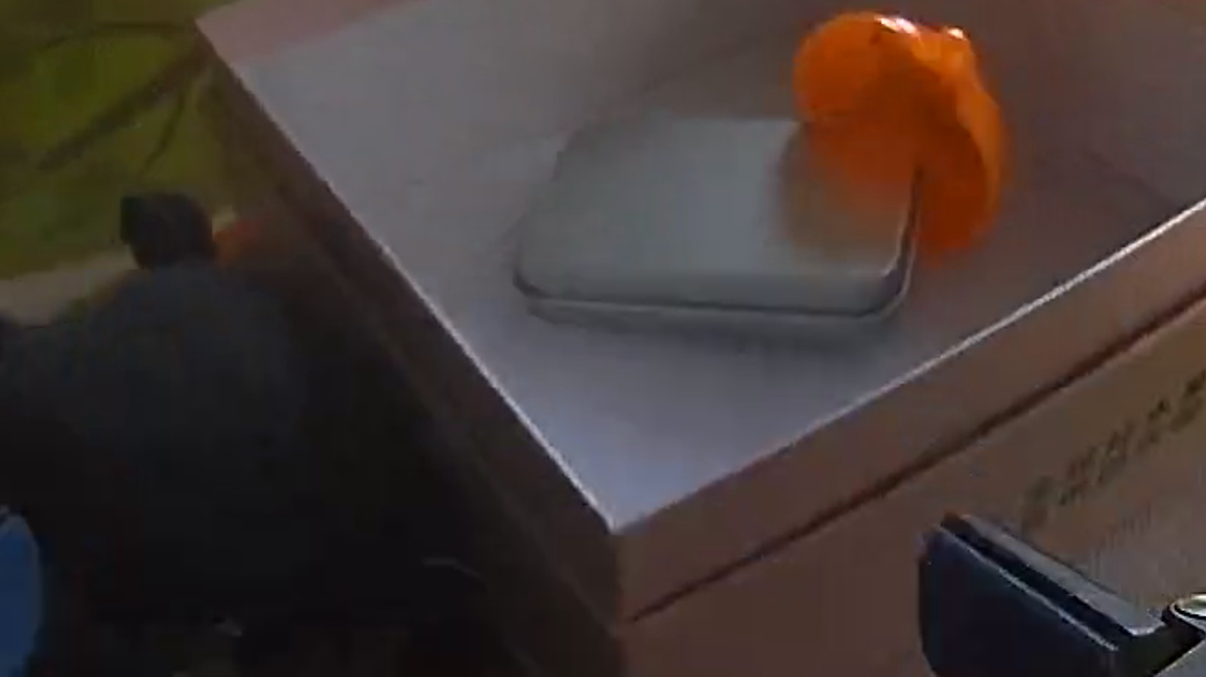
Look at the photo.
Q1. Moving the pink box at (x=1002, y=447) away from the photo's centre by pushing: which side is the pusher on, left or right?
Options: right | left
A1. left

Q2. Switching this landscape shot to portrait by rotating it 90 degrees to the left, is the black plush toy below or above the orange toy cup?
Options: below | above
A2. below

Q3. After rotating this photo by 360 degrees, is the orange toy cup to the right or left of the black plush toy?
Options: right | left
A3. right

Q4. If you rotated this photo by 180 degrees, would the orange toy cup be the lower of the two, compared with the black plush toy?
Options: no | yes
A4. yes

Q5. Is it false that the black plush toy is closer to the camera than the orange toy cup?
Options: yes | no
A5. no

